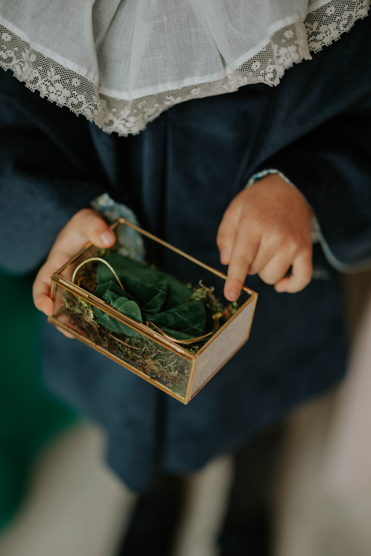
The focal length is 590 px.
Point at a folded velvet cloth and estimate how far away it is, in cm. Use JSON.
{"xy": [148, 299], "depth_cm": 37.1}
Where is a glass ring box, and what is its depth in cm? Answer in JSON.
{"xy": [152, 310], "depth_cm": 36.1}
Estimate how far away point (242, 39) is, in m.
0.342
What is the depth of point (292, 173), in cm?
42.0
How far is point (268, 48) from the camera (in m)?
0.341
